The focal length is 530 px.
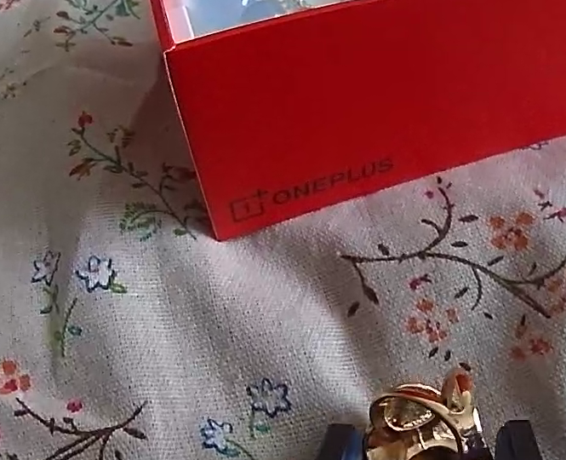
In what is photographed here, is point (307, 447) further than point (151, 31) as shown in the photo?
No

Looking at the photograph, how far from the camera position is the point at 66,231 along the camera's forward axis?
15.4cm

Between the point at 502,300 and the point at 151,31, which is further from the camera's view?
the point at 151,31

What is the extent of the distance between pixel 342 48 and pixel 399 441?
78 mm

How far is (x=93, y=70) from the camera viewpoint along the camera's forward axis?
191 millimetres

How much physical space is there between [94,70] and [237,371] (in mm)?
112

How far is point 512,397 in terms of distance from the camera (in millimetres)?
123

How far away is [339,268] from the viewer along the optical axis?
14.6cm

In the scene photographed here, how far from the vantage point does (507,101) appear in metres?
0.146

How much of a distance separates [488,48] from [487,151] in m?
0.035

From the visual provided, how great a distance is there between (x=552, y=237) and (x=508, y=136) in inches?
1.21

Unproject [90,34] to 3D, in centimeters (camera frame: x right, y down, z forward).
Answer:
(-6.9, -6.7, 20.5)

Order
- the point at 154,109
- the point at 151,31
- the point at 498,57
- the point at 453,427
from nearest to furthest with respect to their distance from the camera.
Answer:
the point at 453,427 → the point at 498,57 → the point at 154,109 → the point at 151,31

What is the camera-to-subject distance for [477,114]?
0.482 feet

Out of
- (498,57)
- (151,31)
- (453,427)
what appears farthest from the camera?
(151,31)

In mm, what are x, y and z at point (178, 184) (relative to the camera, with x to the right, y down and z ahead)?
(-28, -12, 162)

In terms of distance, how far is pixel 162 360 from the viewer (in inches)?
5.29

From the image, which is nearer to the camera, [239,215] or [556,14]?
[556,14]

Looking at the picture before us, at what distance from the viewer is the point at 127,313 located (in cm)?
14.0

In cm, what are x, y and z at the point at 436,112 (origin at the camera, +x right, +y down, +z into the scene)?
(3.5, -2.8, 14.2)

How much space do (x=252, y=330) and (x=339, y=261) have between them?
27mm

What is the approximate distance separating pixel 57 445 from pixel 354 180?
93mm

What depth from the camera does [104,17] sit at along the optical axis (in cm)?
21.0
